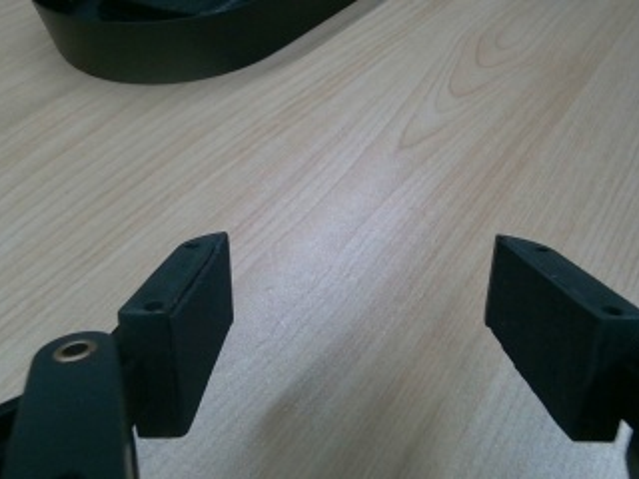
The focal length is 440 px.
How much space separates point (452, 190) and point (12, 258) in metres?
0.163

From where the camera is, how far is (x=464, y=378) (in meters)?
0.124

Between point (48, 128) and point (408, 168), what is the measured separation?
0.163 metres

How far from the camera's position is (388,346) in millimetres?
130

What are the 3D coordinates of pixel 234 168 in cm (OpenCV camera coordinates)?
(-3.5, -2.9, 17.8)

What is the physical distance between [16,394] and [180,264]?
8.3cm

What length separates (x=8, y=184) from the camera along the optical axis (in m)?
0.176

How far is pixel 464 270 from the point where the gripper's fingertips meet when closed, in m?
0.051

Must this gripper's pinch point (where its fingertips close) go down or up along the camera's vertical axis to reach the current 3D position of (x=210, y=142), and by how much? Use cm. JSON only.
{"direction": "up", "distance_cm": 5.0}

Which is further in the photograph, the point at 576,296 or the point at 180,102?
the point at 180,102

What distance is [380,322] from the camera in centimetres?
13.5

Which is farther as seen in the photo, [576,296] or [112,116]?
[112,116]

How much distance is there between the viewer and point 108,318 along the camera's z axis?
5.45 inches

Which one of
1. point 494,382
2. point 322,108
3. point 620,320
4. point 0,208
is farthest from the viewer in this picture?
point 322,108

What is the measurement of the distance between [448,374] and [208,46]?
17.9 centimetres

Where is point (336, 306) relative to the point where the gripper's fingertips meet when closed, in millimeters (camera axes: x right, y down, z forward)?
(-4, 14, 26)

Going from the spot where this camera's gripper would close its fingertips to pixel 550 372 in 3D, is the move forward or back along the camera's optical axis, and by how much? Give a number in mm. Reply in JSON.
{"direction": "back", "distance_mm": 36}

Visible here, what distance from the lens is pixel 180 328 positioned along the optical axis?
71mm

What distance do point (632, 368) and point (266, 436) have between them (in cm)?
8.6

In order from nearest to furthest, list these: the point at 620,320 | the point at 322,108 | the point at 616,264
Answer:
1. the point at 620,320
2. the point at 616,264
3. the point at 322,108

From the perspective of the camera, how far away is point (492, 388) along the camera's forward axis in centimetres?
12.2

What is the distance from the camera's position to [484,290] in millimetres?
141

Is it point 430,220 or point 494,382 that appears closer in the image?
point 494,382

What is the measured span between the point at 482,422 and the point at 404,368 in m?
0.025

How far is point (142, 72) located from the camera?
21.2 centimetres

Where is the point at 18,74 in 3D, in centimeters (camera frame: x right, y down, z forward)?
(-15.7, -8.6, 22.5)

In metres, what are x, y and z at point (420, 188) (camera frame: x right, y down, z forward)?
(0.039, -0.020, 0.169)
